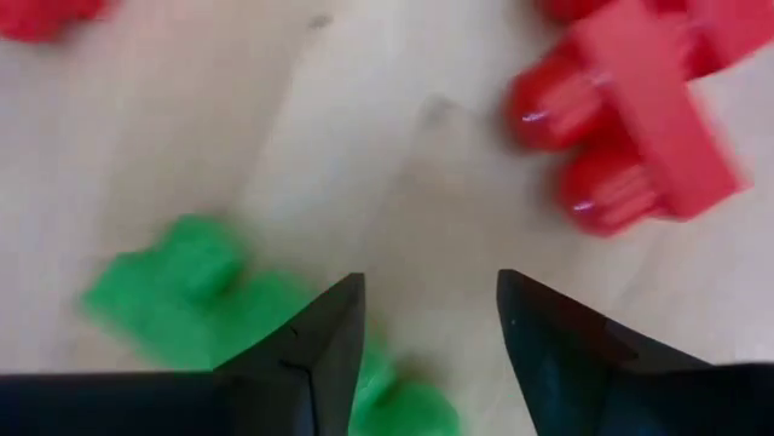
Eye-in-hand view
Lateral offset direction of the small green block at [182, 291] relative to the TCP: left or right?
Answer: left
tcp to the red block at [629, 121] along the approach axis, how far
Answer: 0.012 m
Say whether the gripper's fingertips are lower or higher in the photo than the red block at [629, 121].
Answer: lower
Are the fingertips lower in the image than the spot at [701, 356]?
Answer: no
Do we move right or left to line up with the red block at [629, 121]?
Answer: right
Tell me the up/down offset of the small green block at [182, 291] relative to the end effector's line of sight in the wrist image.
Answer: 0.005 m down
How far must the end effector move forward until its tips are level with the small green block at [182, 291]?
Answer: 0.006 m
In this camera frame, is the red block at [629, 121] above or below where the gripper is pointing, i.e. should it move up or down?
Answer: up
